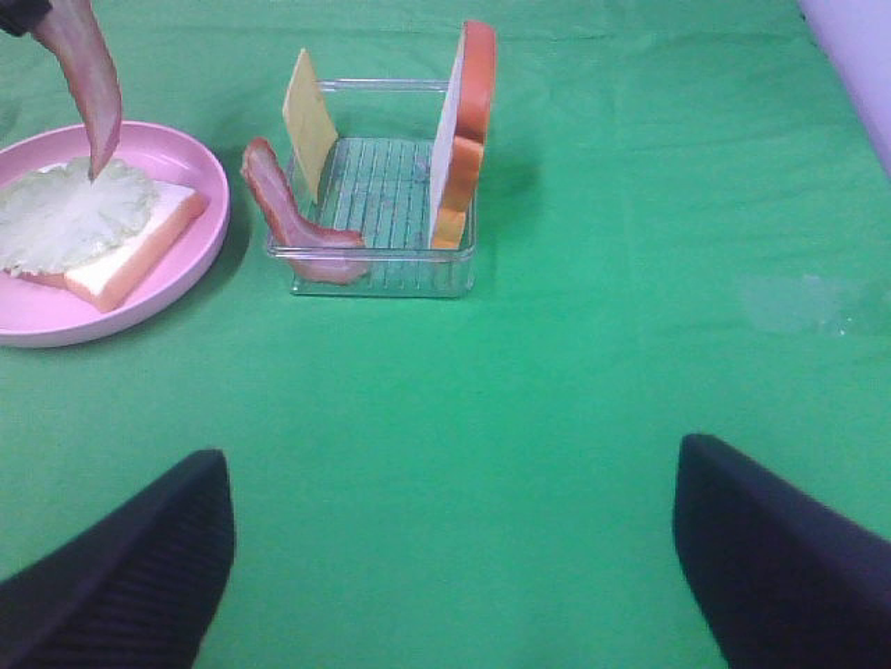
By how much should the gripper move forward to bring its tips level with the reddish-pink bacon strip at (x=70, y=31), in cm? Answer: 31.1 cm
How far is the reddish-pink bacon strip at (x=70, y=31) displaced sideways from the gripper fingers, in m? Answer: Left by 0.196 m
